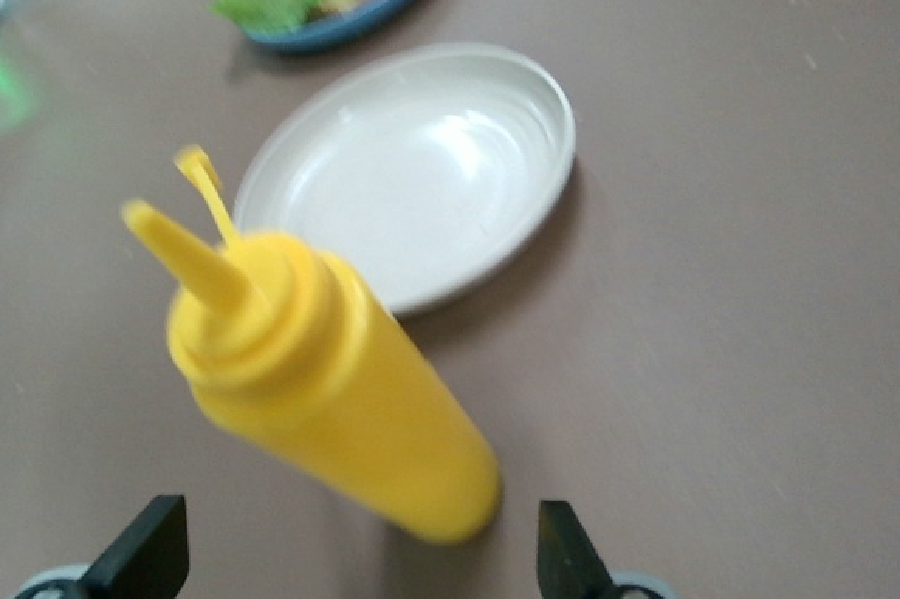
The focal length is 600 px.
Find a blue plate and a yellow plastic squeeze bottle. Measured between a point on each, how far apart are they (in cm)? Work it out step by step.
Blue plate: pixel (340, 28), depth ~ 46.0 cm
Yellow plastic squeeze bottle: pixel (291, 358), depth ~ 11.7 cm
Offset across the image ~ 22.0 cm
Depth offset = 46.0 - 11.7 = 34.3 cm
Total distance = sqrt(offset across the image**2 + depth offset**2) = sqrt(22.0**2 + 34.3**2) = 40.7 cm
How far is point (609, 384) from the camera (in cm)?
24.3
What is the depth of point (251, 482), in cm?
27.9
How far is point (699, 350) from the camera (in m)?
0.238
